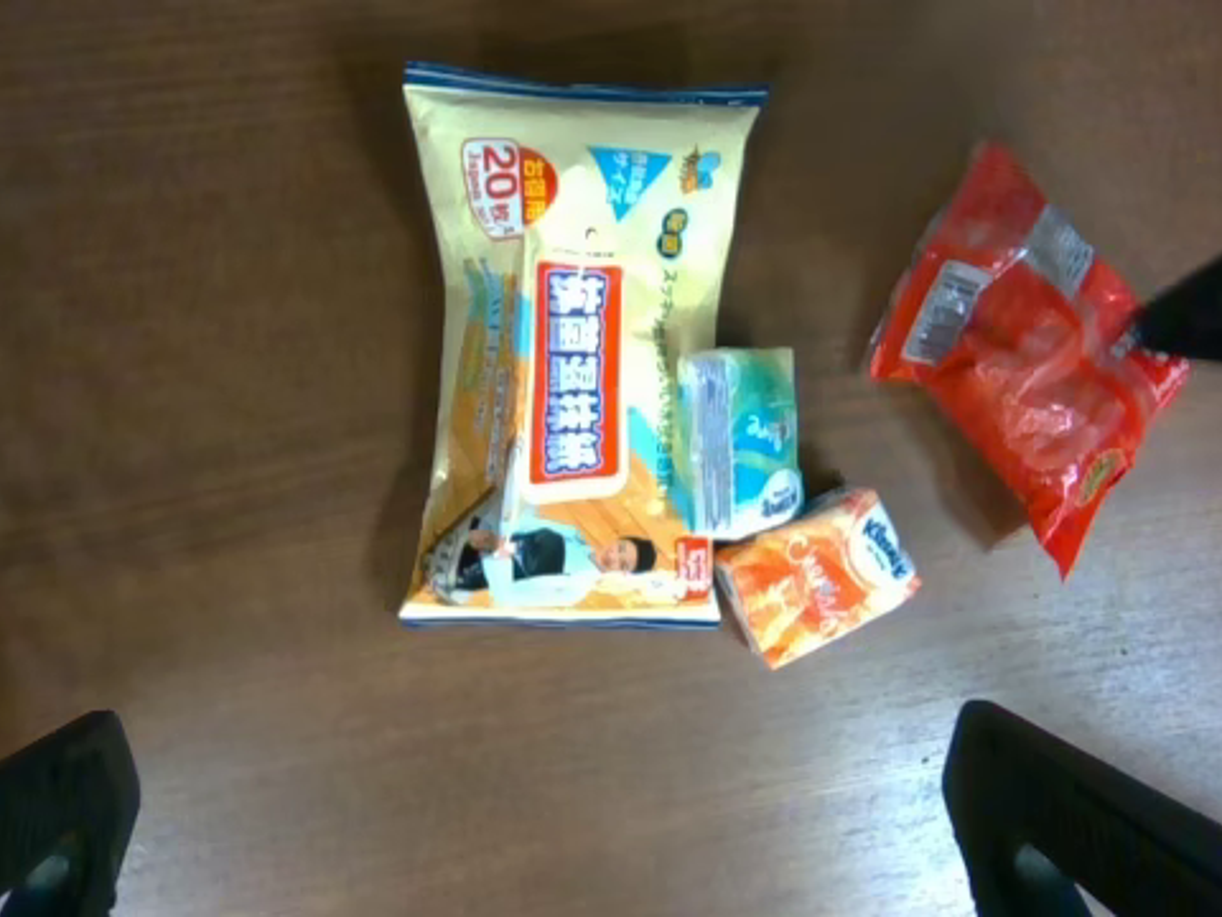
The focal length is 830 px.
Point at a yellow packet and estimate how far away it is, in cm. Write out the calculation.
Pixel: (581, 174)
Edge pixels: (576, 623), (585, 88)
Span in pixels = sqrt((585 - 576)**2 + (623 - 88)**2) = 535 px
Real span ~ 20.8 cm
Depth = focal length * real span / span in pixels = 830 * 20.8 / 535 = 32.3 cm
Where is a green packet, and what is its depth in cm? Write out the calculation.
Pixel: (739, 408)
Edge pixels: (737, 349), (742, 535)
Span in pixels = sqrt((742 - 737)**2 + (535 - 349)**2) = 186 px
Real span ~ 7.2 cm
Depth = focal length * real span / span in pixels = 830 * 7.2 / 186 = 32.1 cm
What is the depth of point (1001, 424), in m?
0.352
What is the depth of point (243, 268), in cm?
34.1
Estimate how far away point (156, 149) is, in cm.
33.4
